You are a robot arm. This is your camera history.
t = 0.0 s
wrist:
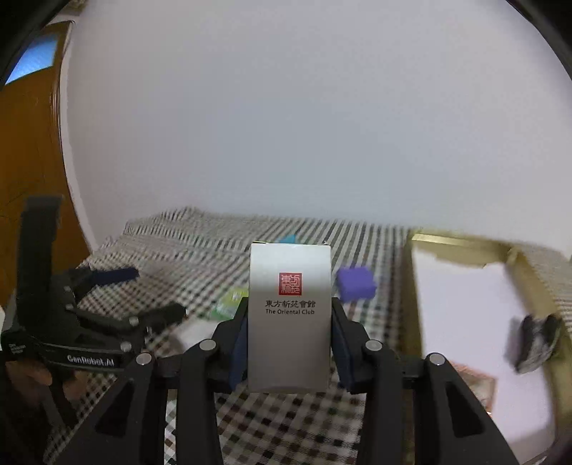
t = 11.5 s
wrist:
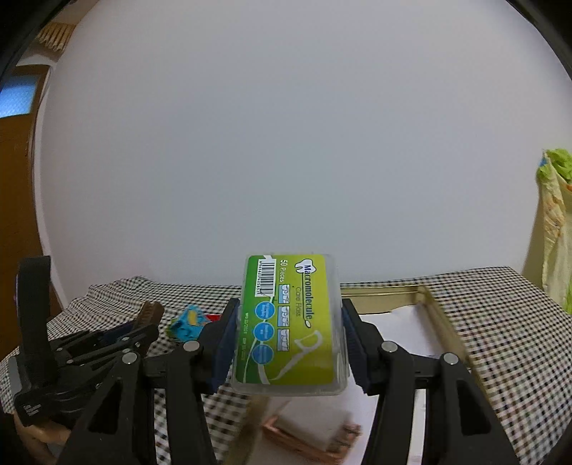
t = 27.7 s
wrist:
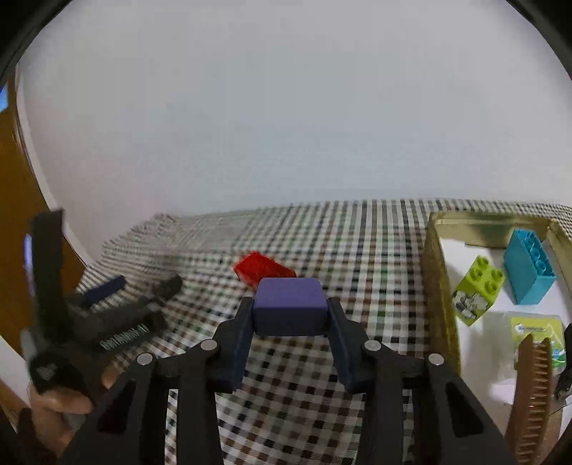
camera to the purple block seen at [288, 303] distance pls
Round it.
5in.
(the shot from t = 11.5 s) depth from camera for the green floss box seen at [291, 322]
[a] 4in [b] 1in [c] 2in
a
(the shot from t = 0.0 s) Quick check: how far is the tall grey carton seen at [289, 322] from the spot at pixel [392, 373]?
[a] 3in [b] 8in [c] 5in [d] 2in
d
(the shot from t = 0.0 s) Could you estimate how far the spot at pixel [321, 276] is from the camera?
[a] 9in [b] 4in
b
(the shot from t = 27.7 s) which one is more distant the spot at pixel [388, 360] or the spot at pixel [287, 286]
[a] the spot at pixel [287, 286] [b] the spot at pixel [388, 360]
a
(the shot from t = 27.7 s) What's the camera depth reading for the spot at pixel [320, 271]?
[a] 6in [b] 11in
b
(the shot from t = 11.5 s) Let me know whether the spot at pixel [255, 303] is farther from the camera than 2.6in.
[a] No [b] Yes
b
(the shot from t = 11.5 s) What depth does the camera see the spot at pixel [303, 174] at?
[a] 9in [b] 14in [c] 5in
b
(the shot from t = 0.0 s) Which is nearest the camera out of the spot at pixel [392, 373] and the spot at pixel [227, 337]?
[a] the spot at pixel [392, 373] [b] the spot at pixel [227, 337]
a
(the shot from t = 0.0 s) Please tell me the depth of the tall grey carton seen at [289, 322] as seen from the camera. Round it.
4in.
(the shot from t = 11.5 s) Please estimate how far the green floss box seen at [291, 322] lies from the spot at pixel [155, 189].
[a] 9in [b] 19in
b
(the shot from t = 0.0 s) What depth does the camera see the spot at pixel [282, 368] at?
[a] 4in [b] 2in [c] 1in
a
